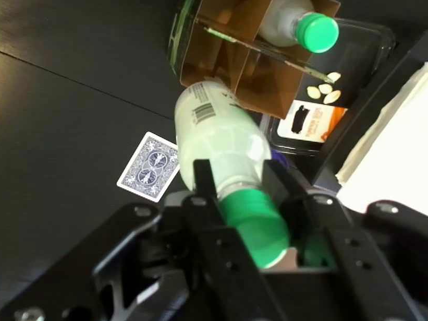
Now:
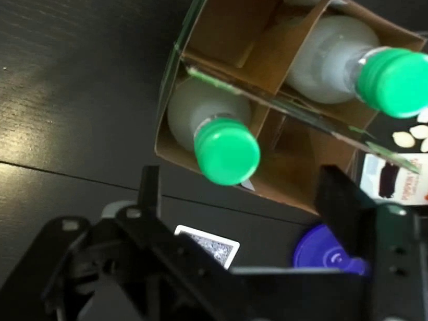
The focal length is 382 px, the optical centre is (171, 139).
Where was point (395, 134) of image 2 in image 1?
[309, 88]
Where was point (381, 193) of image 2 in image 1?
[293, 129]
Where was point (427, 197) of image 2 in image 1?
[322, 136]
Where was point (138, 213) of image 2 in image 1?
on the gripper
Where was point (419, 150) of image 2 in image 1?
[322, 101]
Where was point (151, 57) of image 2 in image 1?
out of view
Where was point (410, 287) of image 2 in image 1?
on the gripper
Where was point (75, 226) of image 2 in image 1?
on the gripper
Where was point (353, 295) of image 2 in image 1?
on the gripper
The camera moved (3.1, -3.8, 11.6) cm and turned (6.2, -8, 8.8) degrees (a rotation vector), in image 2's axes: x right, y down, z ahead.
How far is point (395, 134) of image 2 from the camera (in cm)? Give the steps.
In image 1: (309, 88)
Lens distortion: small
Corrected for the turn = (309, 88) rotated by (-6.2, 8, -8.8) degrees = (364, 102)
Parallax in y = 102 - 134 = -32 px
Pixels from centre = 102 - 139 = -37 px
Depth = (focal length * move down - pixels from centre * move ahead) / parallax = (382 * (-3.8) - (-37) * 11.6) / (-32) = (-1451.6 - (-429.2)) / (-32) = -1022.4 / (-32) = 31.9 cm
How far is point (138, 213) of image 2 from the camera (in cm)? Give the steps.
In image 1: it moves with the camera, so can't triangulate
Estimated depth ≈ 12.0 cm
